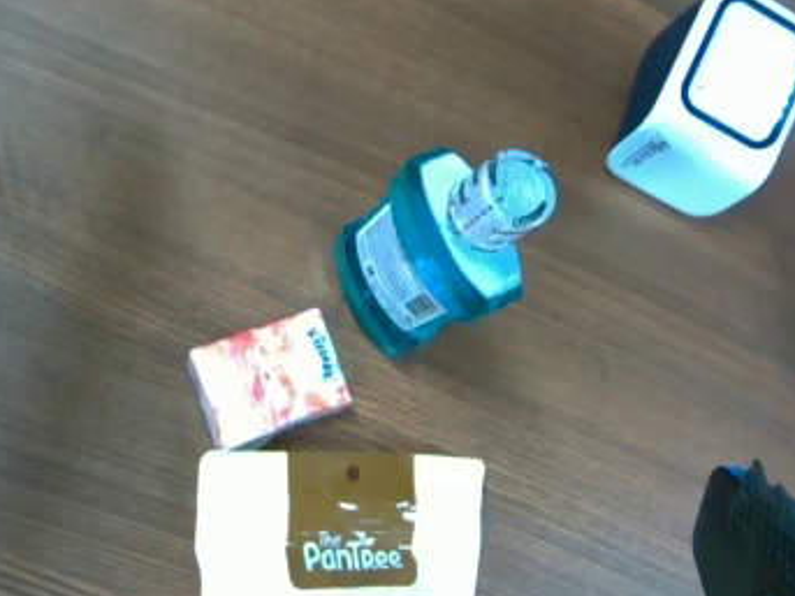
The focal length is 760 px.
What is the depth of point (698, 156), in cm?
46.6
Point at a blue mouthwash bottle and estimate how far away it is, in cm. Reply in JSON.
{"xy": [427, 251], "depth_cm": 31.9}
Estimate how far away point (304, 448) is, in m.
0.404
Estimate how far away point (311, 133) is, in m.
0.461
